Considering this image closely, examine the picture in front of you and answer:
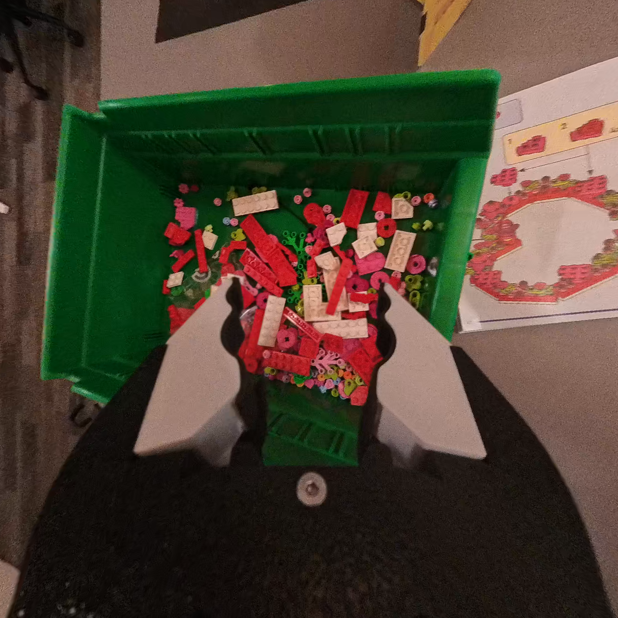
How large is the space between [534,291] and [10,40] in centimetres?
252.9

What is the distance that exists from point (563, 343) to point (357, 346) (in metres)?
0.15

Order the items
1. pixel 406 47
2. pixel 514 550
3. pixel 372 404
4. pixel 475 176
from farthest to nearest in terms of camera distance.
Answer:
pixel 406 47 > pixel 475 176 > pixel 372 404 > pixel 514 550

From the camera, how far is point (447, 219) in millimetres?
168

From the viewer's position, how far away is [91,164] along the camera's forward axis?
0.686 feet

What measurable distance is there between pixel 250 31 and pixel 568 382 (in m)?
0.41

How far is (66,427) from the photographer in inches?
61.09

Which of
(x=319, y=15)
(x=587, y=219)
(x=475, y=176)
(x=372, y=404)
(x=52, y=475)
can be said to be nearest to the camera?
(x=372, y=404)

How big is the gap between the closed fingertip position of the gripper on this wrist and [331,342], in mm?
84

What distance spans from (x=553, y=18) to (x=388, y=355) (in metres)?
0.28

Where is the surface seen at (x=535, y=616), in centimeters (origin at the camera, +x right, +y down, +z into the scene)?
(3.2, 4.4, 3.7)

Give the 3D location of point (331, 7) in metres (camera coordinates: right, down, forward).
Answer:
(0.020, -0.270, 0.232)

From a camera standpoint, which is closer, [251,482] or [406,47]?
[251,482]

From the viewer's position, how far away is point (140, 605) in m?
0.04

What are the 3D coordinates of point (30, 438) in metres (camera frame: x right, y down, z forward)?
(-1.781, 0.830, 1.658)

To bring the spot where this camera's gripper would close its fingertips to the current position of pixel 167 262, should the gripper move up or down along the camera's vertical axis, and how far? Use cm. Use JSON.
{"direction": "up", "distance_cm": 3.6}

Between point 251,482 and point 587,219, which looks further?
point 587,219

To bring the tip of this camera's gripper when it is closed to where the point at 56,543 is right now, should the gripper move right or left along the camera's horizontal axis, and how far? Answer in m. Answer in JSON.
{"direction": "left", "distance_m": 0.045}

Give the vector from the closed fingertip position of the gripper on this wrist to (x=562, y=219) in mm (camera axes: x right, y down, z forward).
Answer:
(179, -49, 32)

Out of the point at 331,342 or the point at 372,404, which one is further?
the point at 331,342

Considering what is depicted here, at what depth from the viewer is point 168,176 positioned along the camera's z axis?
26.6 cm

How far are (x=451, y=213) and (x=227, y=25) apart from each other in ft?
0.99

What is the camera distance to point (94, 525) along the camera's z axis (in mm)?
48

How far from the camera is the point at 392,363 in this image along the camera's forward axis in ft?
0.27

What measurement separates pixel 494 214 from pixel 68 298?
13.48 inches

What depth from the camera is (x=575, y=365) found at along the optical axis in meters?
0.18

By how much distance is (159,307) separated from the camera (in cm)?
28.6
